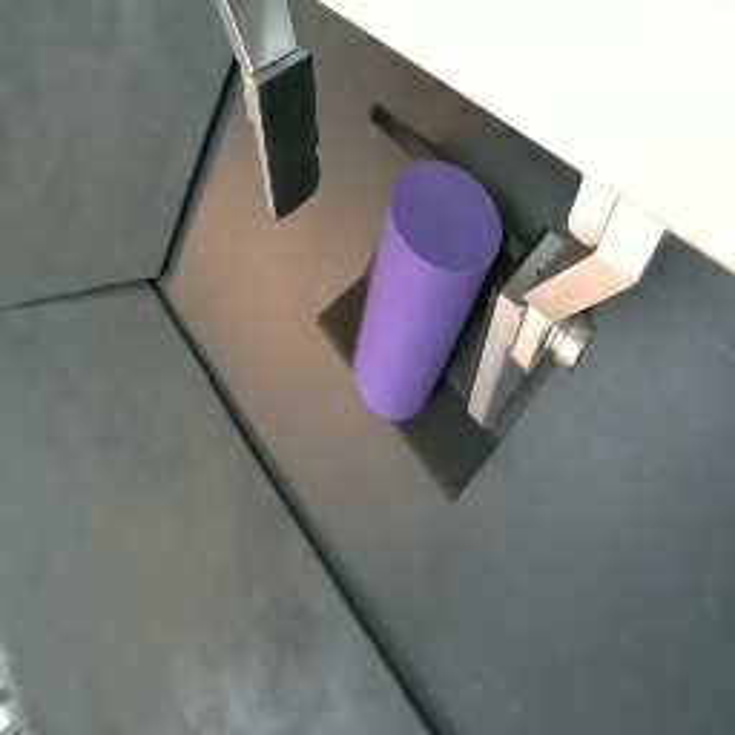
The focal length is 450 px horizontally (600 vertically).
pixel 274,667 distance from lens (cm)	31.5
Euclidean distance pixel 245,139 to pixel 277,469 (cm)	20.0
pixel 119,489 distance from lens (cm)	35.6
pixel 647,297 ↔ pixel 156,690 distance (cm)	35.8
